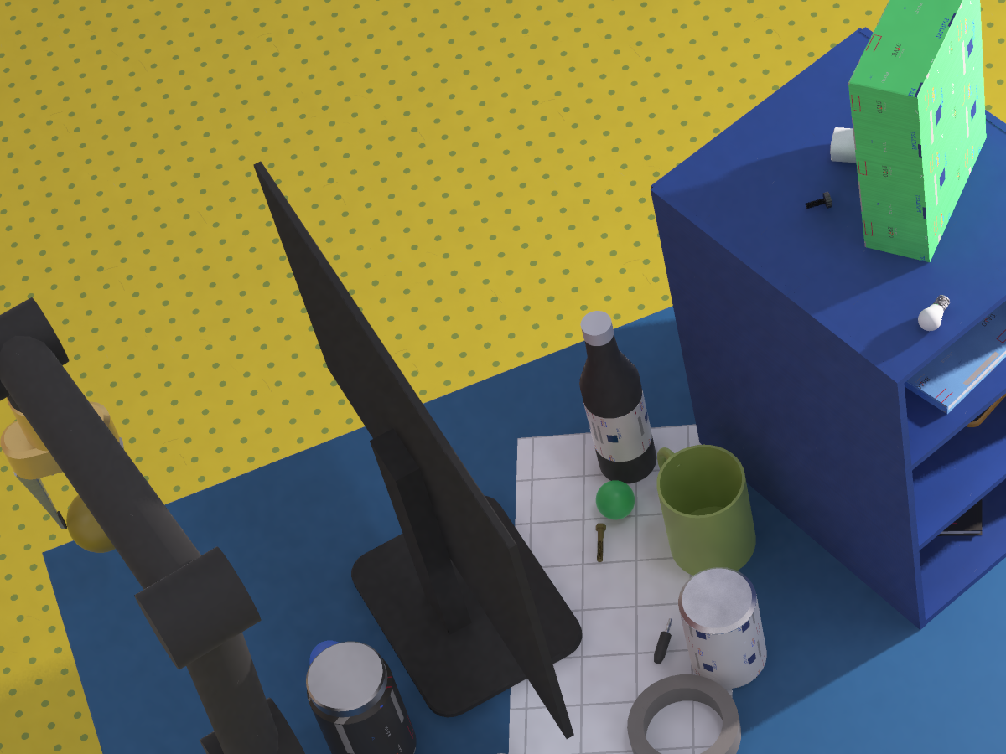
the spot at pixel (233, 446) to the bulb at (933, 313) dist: 1.89 meters.
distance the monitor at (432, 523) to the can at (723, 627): 0.29 meters.
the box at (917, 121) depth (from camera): 2.25 meters.
